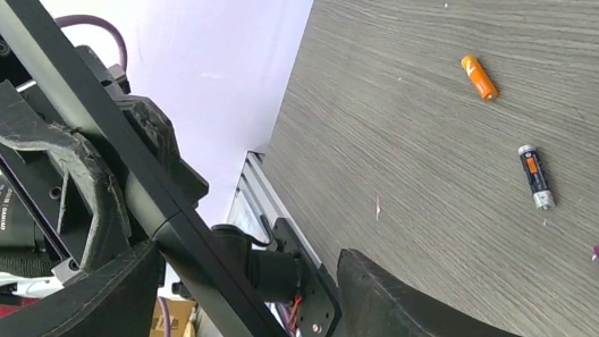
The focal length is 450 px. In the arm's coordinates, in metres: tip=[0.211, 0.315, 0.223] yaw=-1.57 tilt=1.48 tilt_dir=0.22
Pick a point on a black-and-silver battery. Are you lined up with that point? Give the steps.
Black-and-silver battery: pixel (542, 196)
Spot straight below the gripper: (247, 252)
Gap right in the picture ≈ -0.019 m, ignoring height (the point only appears right of the landing spot because of the viewpoint)
Gap up in the picture ≈ 0.070 m
Picture right, in the arm's axes = (cos(yaw), sin(yaw)) = (cos(-1.57), sin(-1.57)) = (0.001, -1.000)
Picture up, in the arm's axes = (-sin(yaw), cos(yaw)) = (1.000, 0.001)
Move = gap right × picture right + gap up × picture up = -0.019 × (0.001, -1.000) + 0.070 × (1.000, 0.001) = (0.070, 0.019) m
Goal = tip + move = (0.211, 0.315) + (0.070, 0.019) = (0.281, 0.334) m
Distance to move = √(0.070² + 0.019²) = 0.073 m
Lined up (within 0.02 m)? 0.073 ≥ 0.02, so no
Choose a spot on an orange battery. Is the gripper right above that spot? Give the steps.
Orange battery: pixel (487, 91)
Spot straight below the gripper: (247, 252)
Gap right in the picture ≈ -0.032 m, ignoring height (the point only appears right of the landing spot because of the viewpoint)
Gap up in the picture ≈ 0.158 m
Picture right, in the arm's axes = (cos(yaw), sin(yaw)) = (cos(-1.57), sin(-1.57)) = (0.001, -1.000)
Picture up, in the arm's axes = (-sin(yaw), cos(yaw)) = (1.000, 0.001)
Move = gap right × picture right + gap up × picture up = -0.032 × (0.001, -1.000) + 0.158 × (1.000, 0.001) = (0.158, 0.032) m
Goal = tip + move = (0.211, 0.315) + (0.158, 0.032) = (0.369, 0.347) m
Distance to move = √(0.158² + 0.032²) = 0.161 m
Lined up (within 0.02 m)? 0.161 ≥ 0.02, so no
